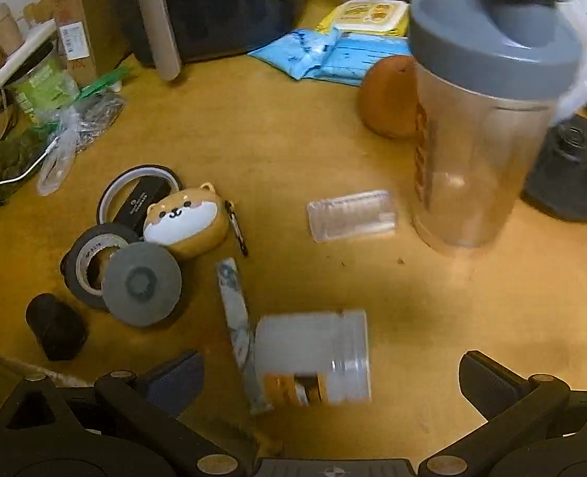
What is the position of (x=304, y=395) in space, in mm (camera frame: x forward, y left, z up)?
(199, -5, -84)

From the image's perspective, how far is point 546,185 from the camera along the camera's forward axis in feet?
0.902

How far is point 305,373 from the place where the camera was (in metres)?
0.197

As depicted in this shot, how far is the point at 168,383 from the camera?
4.00 inches

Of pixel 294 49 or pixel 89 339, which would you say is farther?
pixel 294 49

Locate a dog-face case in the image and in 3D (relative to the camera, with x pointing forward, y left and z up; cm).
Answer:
(190, 218), at (28.4, 7.7, 1.5)

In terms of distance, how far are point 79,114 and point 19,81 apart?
5.54 inches

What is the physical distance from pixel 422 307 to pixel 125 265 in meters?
0.207

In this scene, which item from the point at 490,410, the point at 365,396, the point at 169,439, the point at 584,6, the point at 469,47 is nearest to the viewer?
the point at 169,439

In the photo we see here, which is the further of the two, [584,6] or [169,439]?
[584,6]

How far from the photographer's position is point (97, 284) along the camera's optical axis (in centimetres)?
31.2

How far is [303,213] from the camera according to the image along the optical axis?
322 millimetres

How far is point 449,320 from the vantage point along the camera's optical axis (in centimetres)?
24.7

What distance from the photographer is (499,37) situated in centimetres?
13.1

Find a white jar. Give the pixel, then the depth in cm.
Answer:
[315, 357], 19.9 cm

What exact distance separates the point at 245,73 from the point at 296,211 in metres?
0.246

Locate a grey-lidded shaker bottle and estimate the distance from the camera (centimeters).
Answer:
[485,116], 16.4 centimeters

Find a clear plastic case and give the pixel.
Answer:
[352,216]

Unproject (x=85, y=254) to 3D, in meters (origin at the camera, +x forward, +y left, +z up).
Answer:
(0.298, 0.176, -0.011)

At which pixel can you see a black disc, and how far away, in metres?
[576,174], 0.273 metres

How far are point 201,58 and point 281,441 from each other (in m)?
0.488

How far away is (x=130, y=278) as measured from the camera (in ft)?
0.825
